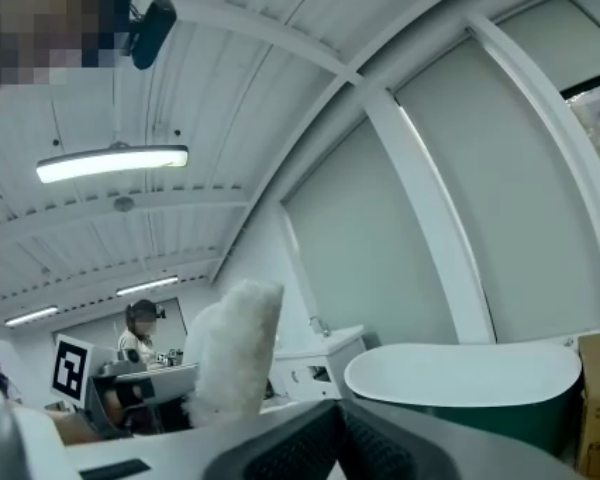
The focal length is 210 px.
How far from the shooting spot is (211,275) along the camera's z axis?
4.861 meters

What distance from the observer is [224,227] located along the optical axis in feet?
11.459

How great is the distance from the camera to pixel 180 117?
1.622m

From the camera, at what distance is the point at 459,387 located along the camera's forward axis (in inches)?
33.59

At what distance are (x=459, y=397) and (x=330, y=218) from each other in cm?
181.9

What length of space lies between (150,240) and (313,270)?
2.484 m

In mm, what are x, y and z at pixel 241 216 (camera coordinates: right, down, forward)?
(-803, -338, 3025)

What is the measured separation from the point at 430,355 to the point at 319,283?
4.465 ft

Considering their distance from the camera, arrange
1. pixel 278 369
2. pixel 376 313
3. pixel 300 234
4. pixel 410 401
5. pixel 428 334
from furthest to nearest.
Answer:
pixel 300 234 → pixel 278 369 → pixel 376 313 → pixel 428 334 → pixel 410 401

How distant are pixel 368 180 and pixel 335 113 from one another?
65.0 cm

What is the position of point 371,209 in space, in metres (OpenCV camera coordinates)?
(0.568, -0.267, 1.699)

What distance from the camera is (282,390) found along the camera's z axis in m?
2.429

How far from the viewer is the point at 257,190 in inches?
101.95

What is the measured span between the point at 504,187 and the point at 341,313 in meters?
1.716

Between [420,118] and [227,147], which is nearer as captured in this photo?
[420,118]

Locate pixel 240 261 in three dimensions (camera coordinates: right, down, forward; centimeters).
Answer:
(-102.5, 33.9, 367.8)

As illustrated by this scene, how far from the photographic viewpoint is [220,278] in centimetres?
474.1

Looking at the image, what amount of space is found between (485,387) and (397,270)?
1.016 m

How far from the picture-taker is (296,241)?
8.331 ft

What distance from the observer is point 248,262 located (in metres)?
3.398

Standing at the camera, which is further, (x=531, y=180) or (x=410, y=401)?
(x=531, y=180)

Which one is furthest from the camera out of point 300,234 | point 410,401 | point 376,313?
point 300,234
